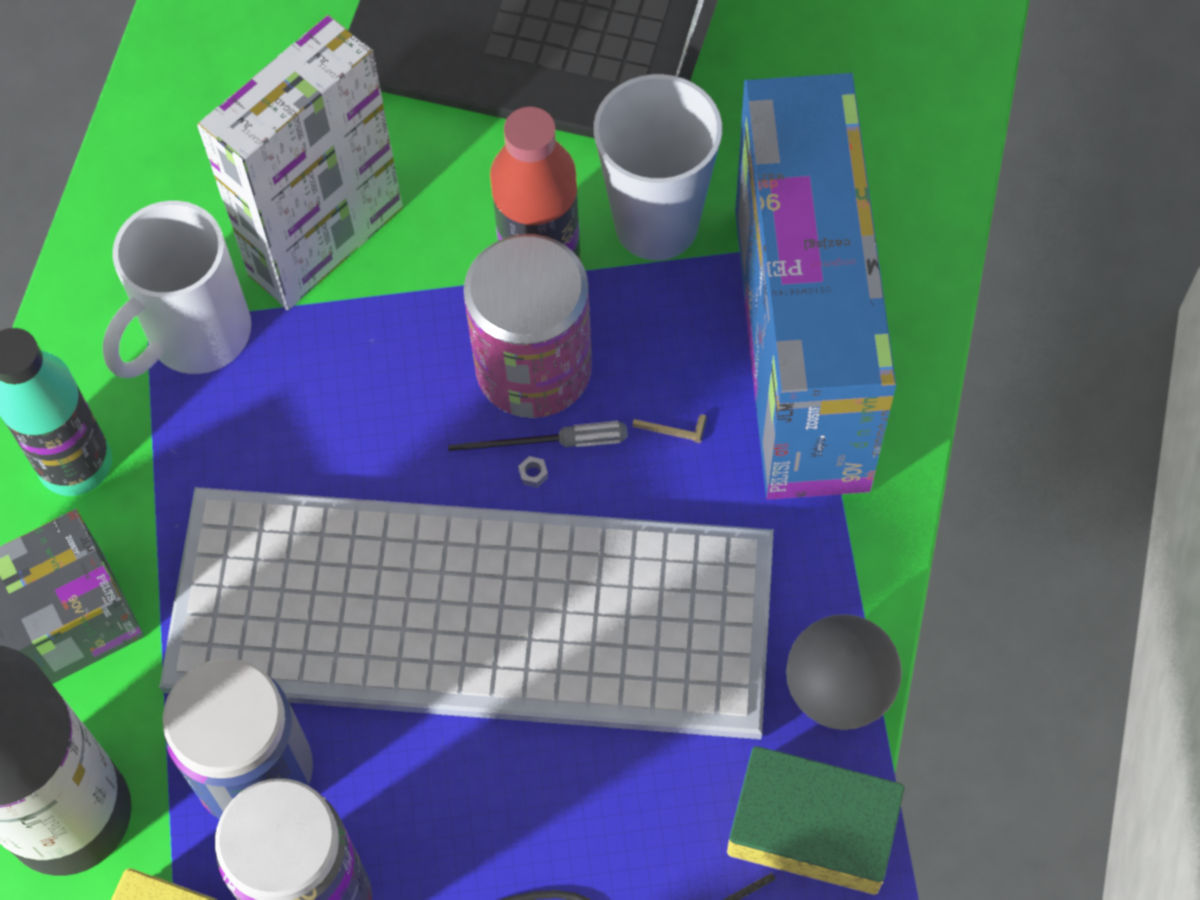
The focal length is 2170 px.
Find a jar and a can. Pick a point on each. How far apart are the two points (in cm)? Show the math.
Jar: at (233, 731), depth ≈ 117.6 cm
Can: at (529, 325), depth ≈ 127.8 cm
Gap in the image plane ≈ 27.5 cm
Depth gap = 127.8 − 117.6 = 10.2 cm
Distance = √(gap in the image plane² + depth gap²) = √(27.5² + 10.2²) = 29.3 cm
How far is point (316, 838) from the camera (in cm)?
110.9
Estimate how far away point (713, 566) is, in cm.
131.2
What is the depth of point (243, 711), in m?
1.181
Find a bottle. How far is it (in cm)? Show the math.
Pixel: (535, 182)
Edge pixels: (492, 187), (576, 183)
Apparent size = √((576 − 492)² + (187 − 183)²) = 84 px
True size ≈ 5.1 cm
Distance from the camera = focal length × true size / apparent size = 2170 × 5.1 / 84 = 131.8 cm
